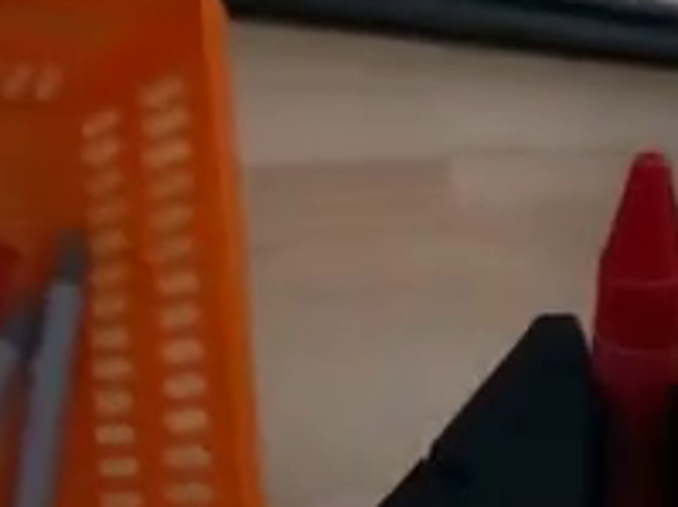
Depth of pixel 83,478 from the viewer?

I'd estimate 10.0 inches.

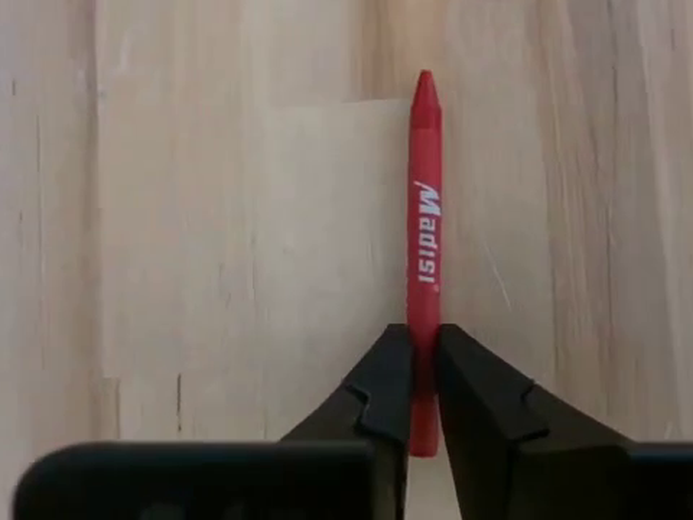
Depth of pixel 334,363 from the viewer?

I'd estimate 4.3 inches.

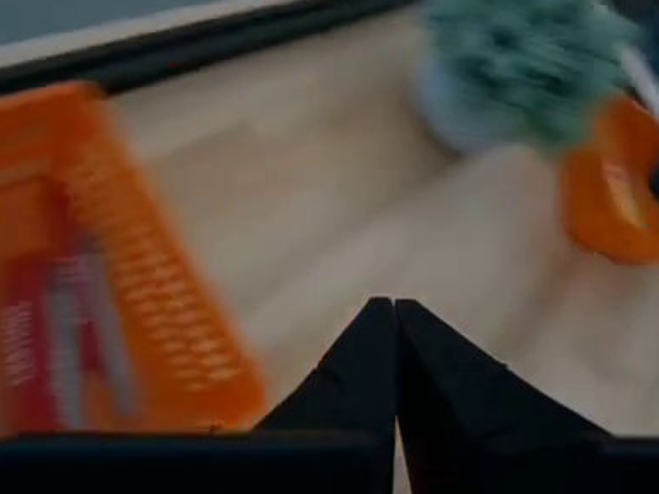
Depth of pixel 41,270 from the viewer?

I'd estimate 9.6 inches.

